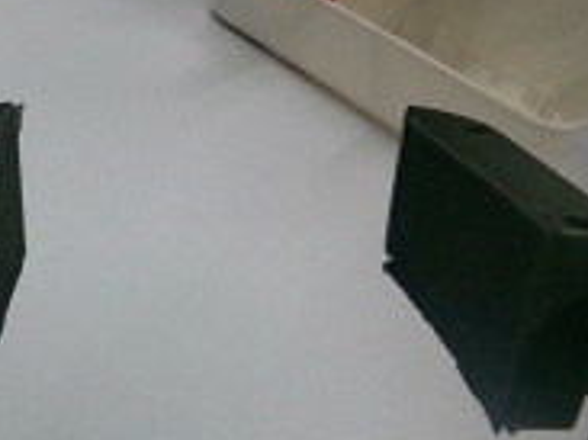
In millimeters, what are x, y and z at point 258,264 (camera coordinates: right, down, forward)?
(-15, 18, 286)

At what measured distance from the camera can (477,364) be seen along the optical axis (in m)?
0.097

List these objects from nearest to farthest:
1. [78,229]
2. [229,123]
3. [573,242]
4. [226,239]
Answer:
[573,242], [78,229], [226,239], [229,123]

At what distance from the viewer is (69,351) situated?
0.220m

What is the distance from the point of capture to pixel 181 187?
0.302 meters

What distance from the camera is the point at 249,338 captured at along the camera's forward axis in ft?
0.842

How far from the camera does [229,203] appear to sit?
1.008ft

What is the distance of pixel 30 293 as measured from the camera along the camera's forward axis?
0.757 ft

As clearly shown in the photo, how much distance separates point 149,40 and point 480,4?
21.8 cm

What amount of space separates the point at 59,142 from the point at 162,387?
0.127 meters

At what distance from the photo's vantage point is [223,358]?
0.246 m

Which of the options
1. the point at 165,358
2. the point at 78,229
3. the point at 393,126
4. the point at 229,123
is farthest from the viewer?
the point at 393,126

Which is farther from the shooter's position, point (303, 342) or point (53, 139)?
point (53, 139)

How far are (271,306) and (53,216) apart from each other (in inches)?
3.61

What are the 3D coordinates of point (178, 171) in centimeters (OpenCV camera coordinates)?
(-5.3, -2.2, 31.0)

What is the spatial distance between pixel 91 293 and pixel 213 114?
143mm

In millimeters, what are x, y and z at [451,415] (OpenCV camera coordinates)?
(54, 70, 268)

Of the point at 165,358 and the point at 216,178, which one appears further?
the point at 216,178

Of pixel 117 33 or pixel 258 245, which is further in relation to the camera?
pixel 117 33

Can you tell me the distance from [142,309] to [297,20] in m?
0.211

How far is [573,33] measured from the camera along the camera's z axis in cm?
45.2

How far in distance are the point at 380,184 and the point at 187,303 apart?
0.460 ft

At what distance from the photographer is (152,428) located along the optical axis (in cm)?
21.3
